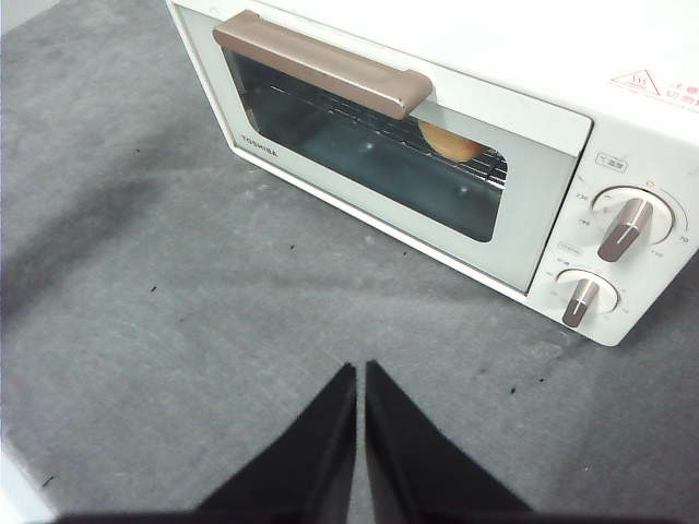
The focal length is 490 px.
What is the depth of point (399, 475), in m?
0.075
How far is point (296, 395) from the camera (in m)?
0.365
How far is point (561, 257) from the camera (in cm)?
29.4
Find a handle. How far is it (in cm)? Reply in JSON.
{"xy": [322, 62], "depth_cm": 26.9}
